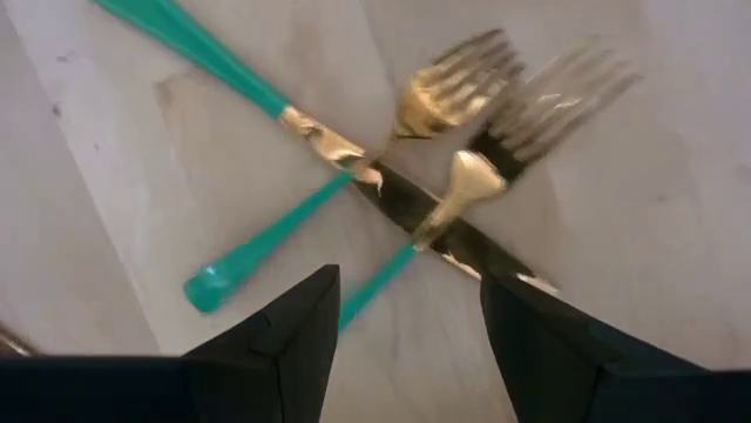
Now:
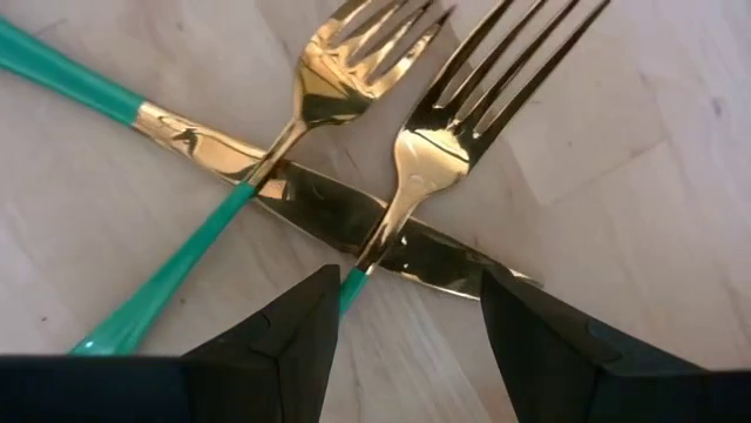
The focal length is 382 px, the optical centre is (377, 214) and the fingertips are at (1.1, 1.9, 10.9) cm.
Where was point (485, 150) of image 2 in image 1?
[520, 175]
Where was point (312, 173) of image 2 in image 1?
[393, 171]
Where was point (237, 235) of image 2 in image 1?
[334, 208]
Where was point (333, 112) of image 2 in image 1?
[420, 131]
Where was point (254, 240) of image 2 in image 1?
[344, 213]
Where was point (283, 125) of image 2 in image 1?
[383, 135]
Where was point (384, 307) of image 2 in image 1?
[427, 280]
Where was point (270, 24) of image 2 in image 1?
[385, 63]
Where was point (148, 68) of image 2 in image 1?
[294, 81]
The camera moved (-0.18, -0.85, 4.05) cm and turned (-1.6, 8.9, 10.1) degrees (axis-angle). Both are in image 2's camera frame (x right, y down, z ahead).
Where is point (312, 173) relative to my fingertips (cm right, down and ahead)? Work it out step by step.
Same point in image 1: (393, 171)
Lens distortion: small
Without the rotation = (393, 171) rotated by (1.6, -8.9, -10.1) degrees = (325, 163)
Shift in x = 325 - 312 = 13 px
Pixels from centre = 325 - 377 = -52 px
Depth = (focal length × move right - pixels from centre × move ahead) / shift = (382 × (-0.18) - (-52) × 4.05) / 13 = (-68.76 - (-210.6)) / 13 = 141.84 / 13 = 10.9 cm
Right of the camera = (x - centre x) × depth / focal length = (312 - 377) × 10.9 / 382 = -1.9 cm
Down from the camera = (y - centre y) × depth / focal length = (173 - 214) × 10.9 / 382 = -1.2 cm
From the fingertips = (right, down, depth) - fingertips = (-1.9, -1.2, 10.9) - (1.1, 1.9, 10.9) = (-3.0, -3.1, 0.0) cm
Between the fingers? no
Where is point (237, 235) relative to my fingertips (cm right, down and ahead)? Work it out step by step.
Same point in image 1: (334, 208)
Lens distortion: small
Without the rotation = (334, 208) rotated by (1.6, -8.9, -10.1) degrees = (271, 210)
Shift in x = 271 - 237 = 34 px
Pixels from centre = 271 - 377 = -106 px
Depth = (focal length × move right - pixels from centre × move ahead) / shift = (382 × (-0.18) - (-106) × 4.05) / 34 = (-68.76 - (-429.3)) / 34 = 360.54 / 34 = 10.6 cm
Right of the camera = (x - centre x) × depth / focal length = (237 - 377) × 10.6 / 382 = -3.9 cm
Down from the camera = (y - centre y) × depth / focal length = (235 - 214) × 10.6 / 382 = 0.6 cm
From the fingertips = (right, down, depth) - fingertips = (-3.9, 0.6, 10.6) - (1.1, 1.9, 10.9) = (-5.0, -1.3, -0.3) cm
Between the fingers? maybe
